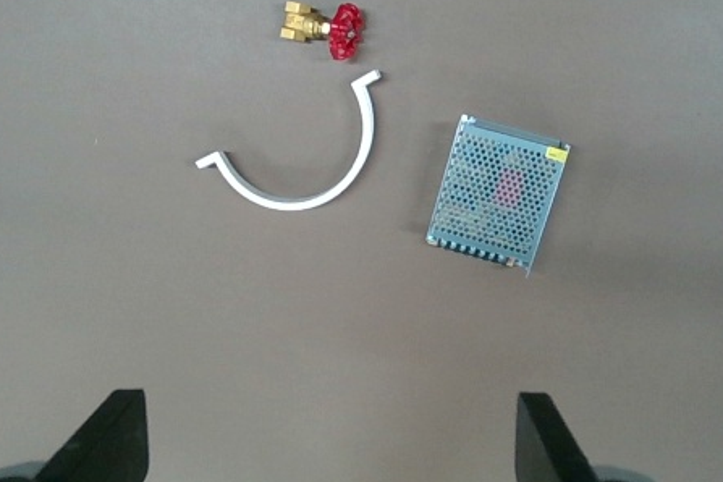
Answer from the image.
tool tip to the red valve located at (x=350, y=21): 0.449 metres
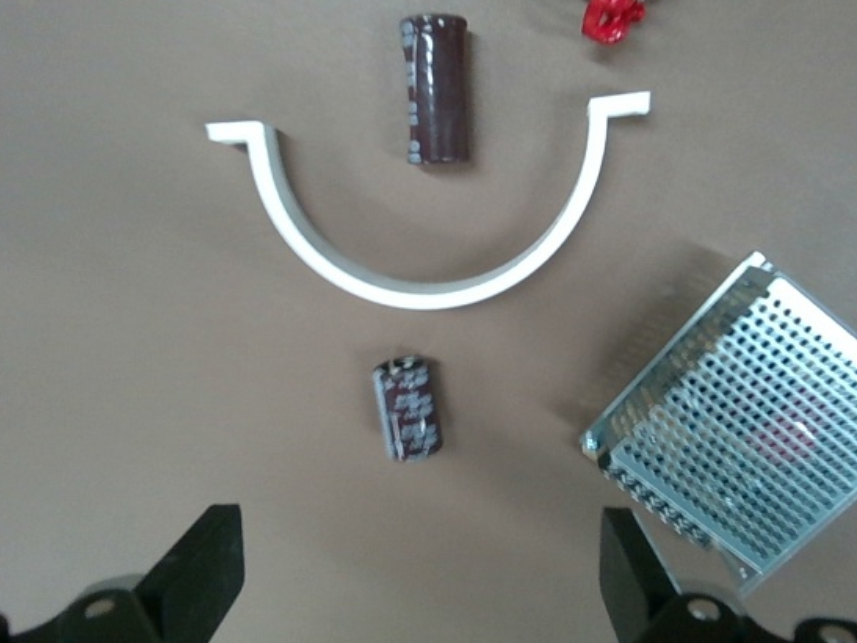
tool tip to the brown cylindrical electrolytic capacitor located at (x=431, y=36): 0.200 metres
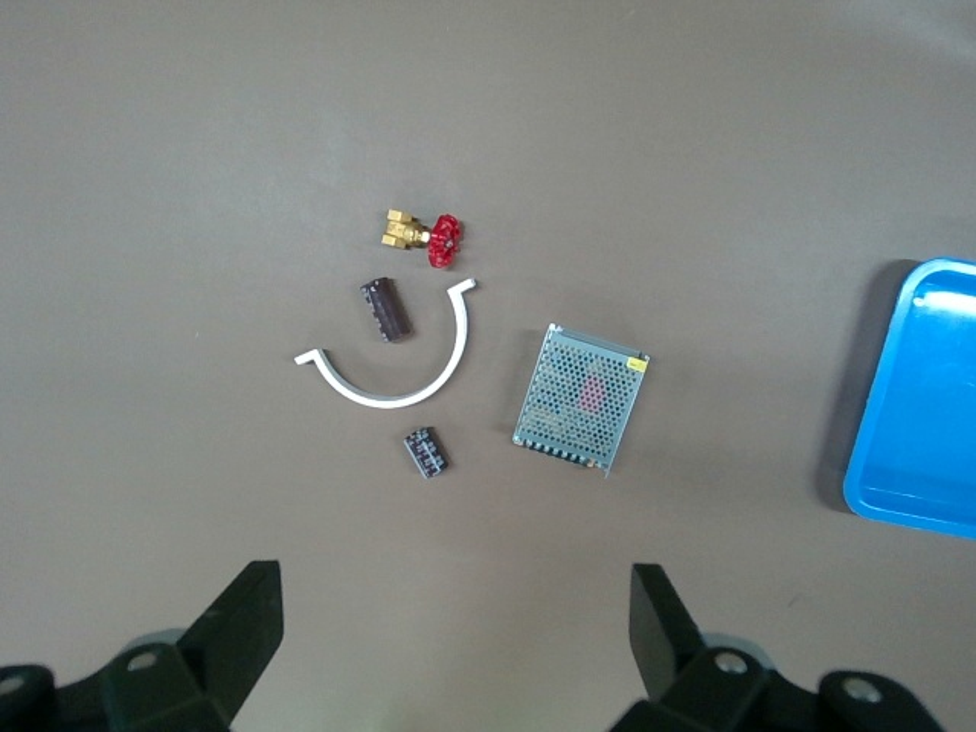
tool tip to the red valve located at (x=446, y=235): 0.437 metres
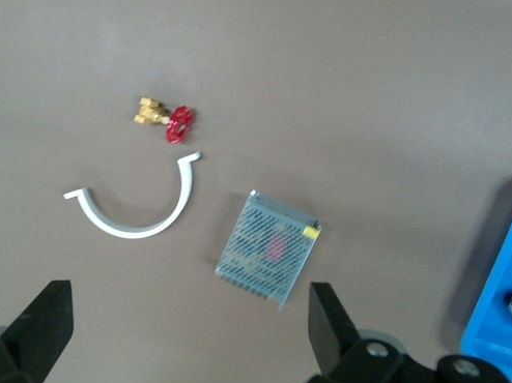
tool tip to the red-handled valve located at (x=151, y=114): 0.394 metres
